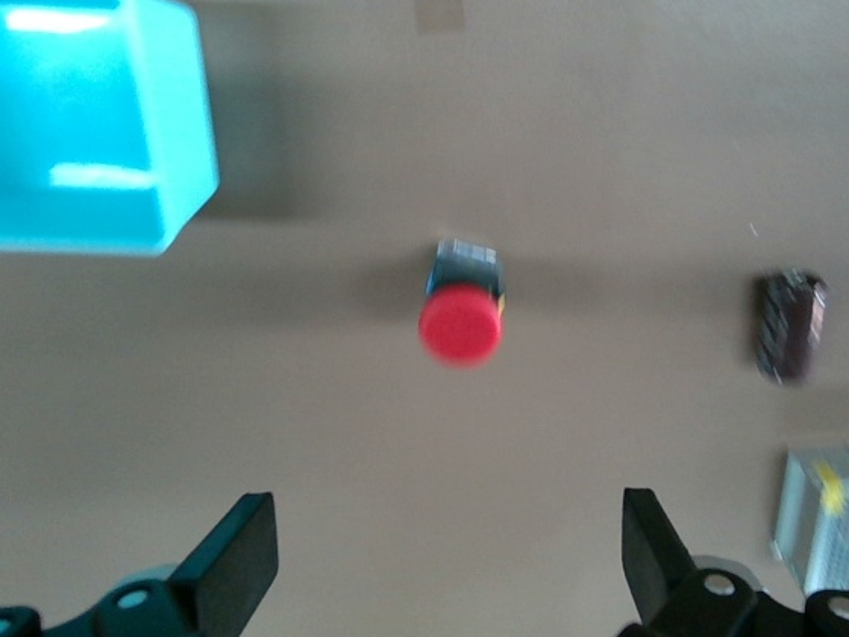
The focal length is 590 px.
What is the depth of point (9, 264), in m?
0.33
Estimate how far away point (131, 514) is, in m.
0.40
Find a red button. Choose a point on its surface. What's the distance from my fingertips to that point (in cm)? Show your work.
Where the fingertips would meet: pixel (453, 504), depth: about 16.4 cm
Red button: pixel (460, 325), depth: about 26.8 cm
Forward = object depth - fingertip depth = 26.8 - 16.4 = 10.4 cm
Right of the fingertips: about -0.3 cm
Down from the fingertips: about -4.3 cm
Straight-line distance = sqrt(forward^2 + right^2 + down^2) = sqrt(10.4^2 + (-0.3)^2 + (-4.3)^2) = 11.3 cm
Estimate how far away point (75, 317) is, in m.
0.34
